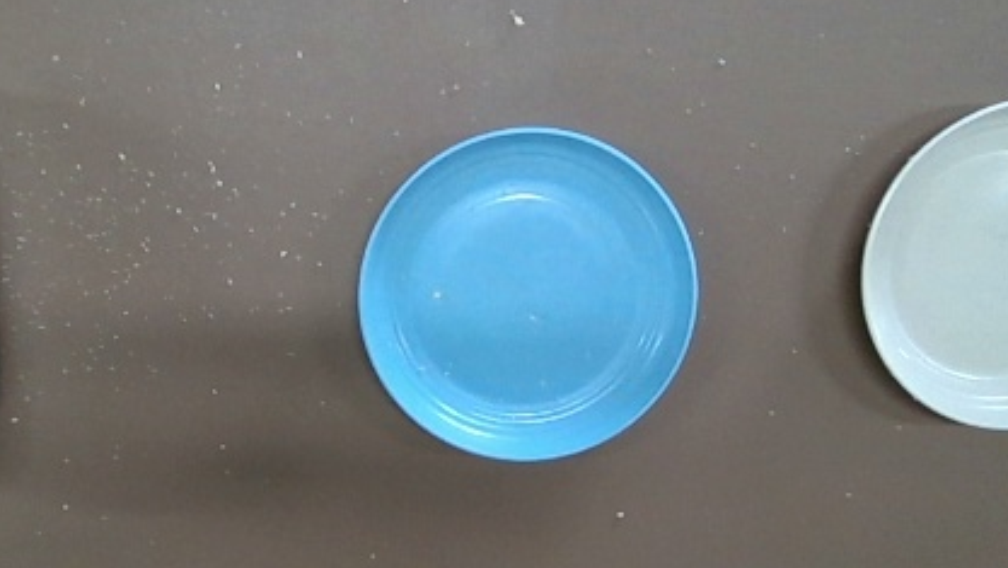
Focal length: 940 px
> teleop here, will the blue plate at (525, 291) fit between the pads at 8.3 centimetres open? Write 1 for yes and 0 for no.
0
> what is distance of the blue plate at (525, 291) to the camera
22.2 inches
